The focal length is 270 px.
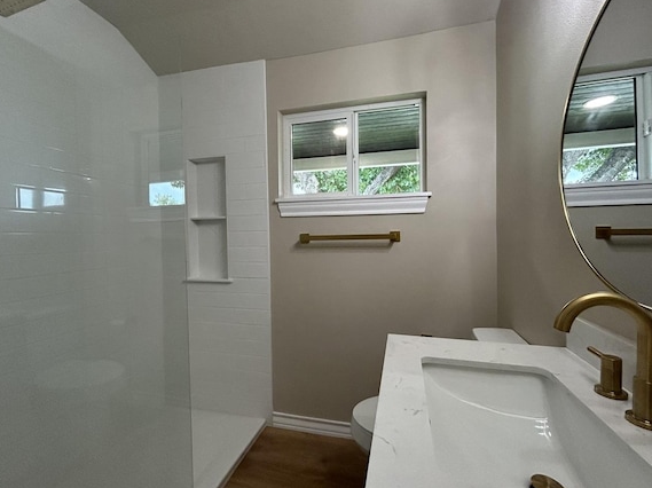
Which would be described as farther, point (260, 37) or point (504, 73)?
point (260, 37)

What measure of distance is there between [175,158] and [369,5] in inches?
51.4

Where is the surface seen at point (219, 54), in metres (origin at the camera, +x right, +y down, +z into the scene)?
(-0.67, -1.18, 1.69)

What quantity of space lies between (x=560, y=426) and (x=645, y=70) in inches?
28.5

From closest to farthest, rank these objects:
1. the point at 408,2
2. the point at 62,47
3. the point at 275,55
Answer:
1. the point at 62,47
2. the point at 408,2
3. the point at 275,55

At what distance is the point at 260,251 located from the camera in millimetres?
1722

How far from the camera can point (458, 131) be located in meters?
1.46

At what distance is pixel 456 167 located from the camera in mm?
1469

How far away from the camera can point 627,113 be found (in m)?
0.57

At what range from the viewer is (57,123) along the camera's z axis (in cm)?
113

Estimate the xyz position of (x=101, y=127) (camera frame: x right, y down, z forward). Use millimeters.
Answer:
(-1056, -546, 1265)

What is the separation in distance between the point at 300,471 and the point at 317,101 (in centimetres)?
201

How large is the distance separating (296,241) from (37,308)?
117 centimetres

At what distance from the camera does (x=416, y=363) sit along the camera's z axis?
2.38 feet

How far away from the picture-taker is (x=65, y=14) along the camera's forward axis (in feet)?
3.84

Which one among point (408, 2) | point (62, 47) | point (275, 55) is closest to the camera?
point (62, 47)

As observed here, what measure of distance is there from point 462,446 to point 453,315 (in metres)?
0.99

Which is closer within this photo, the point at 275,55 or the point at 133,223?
the point at 133,223

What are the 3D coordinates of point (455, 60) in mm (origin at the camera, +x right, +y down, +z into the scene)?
(679, -970, 1453)

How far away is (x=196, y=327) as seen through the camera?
1.82 m

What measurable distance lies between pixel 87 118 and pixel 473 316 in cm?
210

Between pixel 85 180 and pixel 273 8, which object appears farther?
pixel 273 8

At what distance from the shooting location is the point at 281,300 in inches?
67.4
